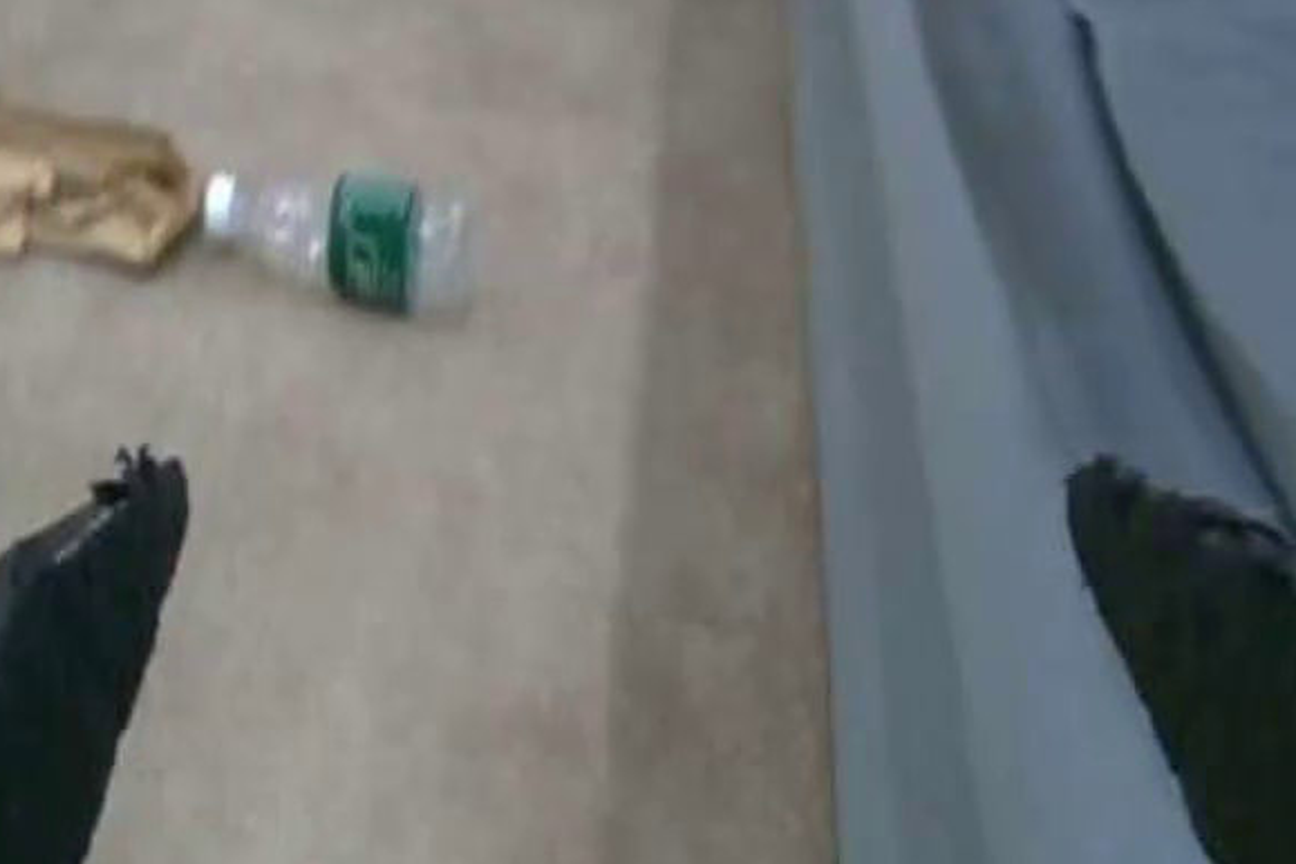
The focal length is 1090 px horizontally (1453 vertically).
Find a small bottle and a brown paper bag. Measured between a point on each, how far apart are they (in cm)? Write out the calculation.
Small bottle: pixel (368, 236), depth ≈ 71.9 cm
Brown paper bag: pixel (16, 175), depth ≈ 71.6 cm
Difference across the image ≈ 23.5 cm
Depth difference = 71.9 - 71.6 = 0.3 cm
Straight-line distance = √(difference across the image² + depth difference²) = √(23.5² + 0.3²) = 23.5 cm
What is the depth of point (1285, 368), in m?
0.275
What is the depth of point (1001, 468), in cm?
35.3
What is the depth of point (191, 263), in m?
0.748
